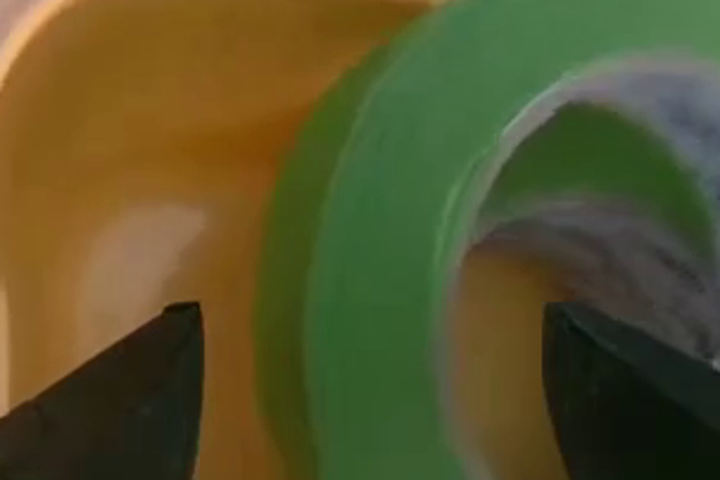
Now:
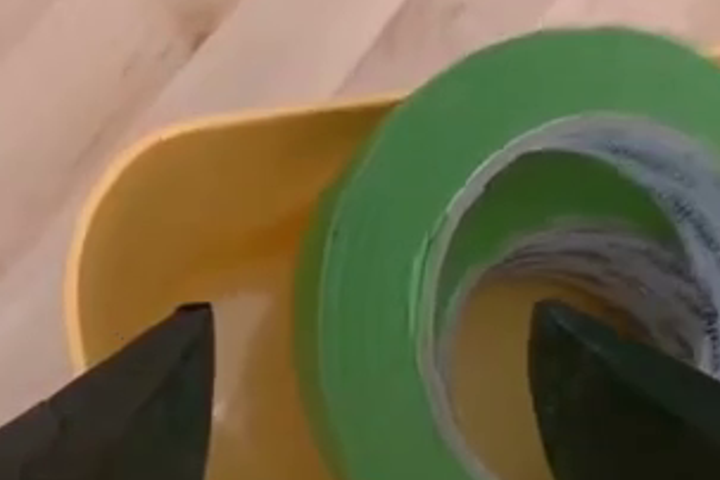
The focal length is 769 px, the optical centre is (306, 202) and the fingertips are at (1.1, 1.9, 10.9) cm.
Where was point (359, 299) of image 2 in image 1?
[365, 226]
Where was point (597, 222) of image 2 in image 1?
[620, 202]
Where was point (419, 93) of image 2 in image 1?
out of view
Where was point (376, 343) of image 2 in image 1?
[377, 286]
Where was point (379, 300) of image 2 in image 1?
[389, 233]
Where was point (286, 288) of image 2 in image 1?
[257, 208]
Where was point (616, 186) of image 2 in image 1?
[650, 163]
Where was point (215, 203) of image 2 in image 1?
[176, 81]
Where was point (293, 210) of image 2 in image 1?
[273, 114]
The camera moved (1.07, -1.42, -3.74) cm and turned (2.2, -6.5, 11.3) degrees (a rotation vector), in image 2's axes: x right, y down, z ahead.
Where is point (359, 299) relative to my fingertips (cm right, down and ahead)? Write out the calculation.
In image 1: (365, 226)
Lens distortion: small
Corrected for the turn = (365, 226) rotated by (-2.2, 6.5, -11.3) degrees = (460, 235)
Parallax in x = 460 - 359 = 101 px
Pixels from centre = 460 - 306 = 154 px
Depth = (focal length * move right - pixels from centre * move ahead) / parallax = (769 * 1.07 - 154 * (-3.74)) / 101 = (822.83 - (-575.96)) / 101 = 1398.79 / 101 = 13.8 cm
Right of the camera = (x - centre x) * depth / focal length = (359 - 306) * 13.8 / 769 = 1.0 cm
Down from the camera = (y - centre y) * depth / focal length = (299 - 202) * 13.8 / 769 = 1.7 cm
From the fingertips = (right, down, depth) - fingertips = (1.0, 1.7, 13.8) - (1.1, 1.9, 10.9) = (-0.1, -0.2, 2.9) cm
Is that point where the fingertips would close? no
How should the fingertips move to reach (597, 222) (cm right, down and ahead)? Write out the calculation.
In image 1: (620, 202)
Lens distortion: small
Corrected for the turn = (620, 202) rotated by (-2.2, 6.5, -11.3) degrees = (723, 158)
Parallax in x = 723 - 597 = 126 px
Pixels from centre = 723 - 306 = 417 px
Depth = (focal length * move right - pixels from centre * move ahead) / parallax = (769 * 1.07 - 417 * (-3.74)) / 126 = (822.83 - (-1559.58)) / 126 = 2382.41 / 126 = 18.9 cm
Right of the camera = (x - centre x) * depth / focal length = (597 - 306) * 18.9 / 769 = 7.2 cm
Down from the camera = (y - centre y) * depth / focal length = (222 - 202) * 18.9 / 769 = 0.5 cm
From the fingertips = (right, down, depth) - fingertips = (7.2, 0.5, 18.9) - (1.1, 1.9, 10.9) = (6.1, -1.4, 8.0) cm
Is that point where the fingertips would close? no
